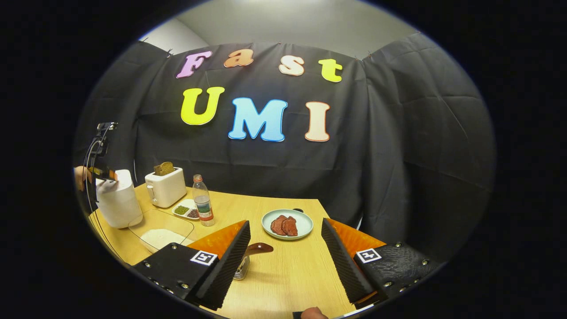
Operator: Work out how far the surface at (237,219) is from the camera's viewpoint.
A) 236 millimeters B) 501 millimeters
Robot: B
Operator: Has the surface at (404,133) got more than 320 millimeters of space between it and the camera?
A) No B) Yes
Robot: B
Operator: Distance of the surface at (221,234) from the lens?
A) 322 millimeters B) 104 millimeters C) 221 millimeters D) 152 millimeters
Robot: B
